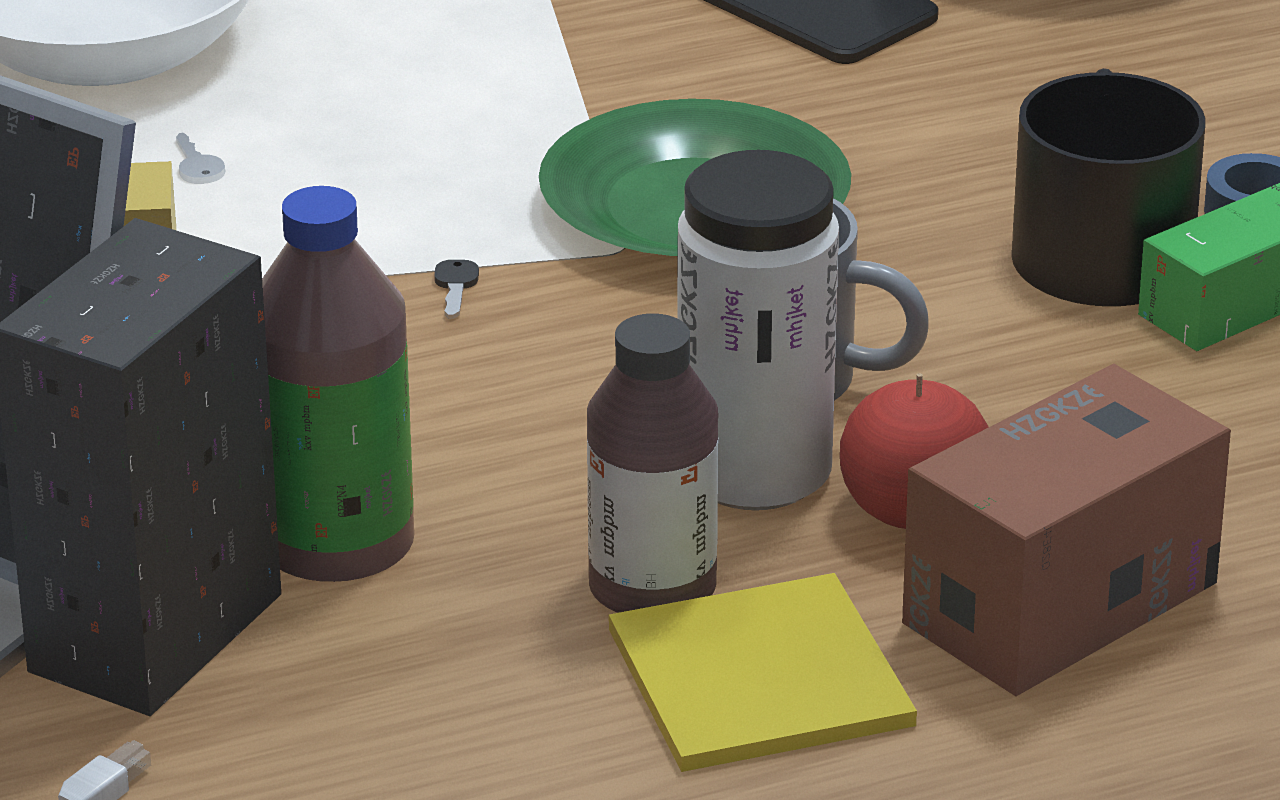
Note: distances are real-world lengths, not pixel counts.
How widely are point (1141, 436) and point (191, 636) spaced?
0.391 metres

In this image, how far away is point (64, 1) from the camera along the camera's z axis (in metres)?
2.145

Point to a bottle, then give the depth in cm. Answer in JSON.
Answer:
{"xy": [336, 396], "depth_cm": 167.8}

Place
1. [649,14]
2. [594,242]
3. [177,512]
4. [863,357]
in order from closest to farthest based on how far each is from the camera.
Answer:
[177,512] → [863,357] → [594,242] → [649,14]

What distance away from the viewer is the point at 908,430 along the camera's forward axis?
1.724 meters

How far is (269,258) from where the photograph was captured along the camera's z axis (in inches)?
76.47

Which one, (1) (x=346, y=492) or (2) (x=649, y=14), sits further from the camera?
(2) (x=649, y=14)

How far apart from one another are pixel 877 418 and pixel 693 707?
0.536ft

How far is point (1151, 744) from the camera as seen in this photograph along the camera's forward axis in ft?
5.368

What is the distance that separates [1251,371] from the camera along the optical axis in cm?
186.1

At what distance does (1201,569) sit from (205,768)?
16.45 inches

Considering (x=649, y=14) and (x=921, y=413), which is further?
(x=649, y=14)

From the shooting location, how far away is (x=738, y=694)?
1.651 metres

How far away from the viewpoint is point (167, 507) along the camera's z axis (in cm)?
161.9

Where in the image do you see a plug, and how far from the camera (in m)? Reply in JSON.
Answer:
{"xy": [107, 774], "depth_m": 1.602}

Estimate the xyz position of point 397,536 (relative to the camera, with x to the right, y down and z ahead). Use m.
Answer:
(-0.101, 0.057, 1.734)

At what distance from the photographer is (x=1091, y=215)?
188.2 cm

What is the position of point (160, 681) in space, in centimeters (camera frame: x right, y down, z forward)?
(-19.1, 11.2, 165.1)

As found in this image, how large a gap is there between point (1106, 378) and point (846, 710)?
0.611 feet
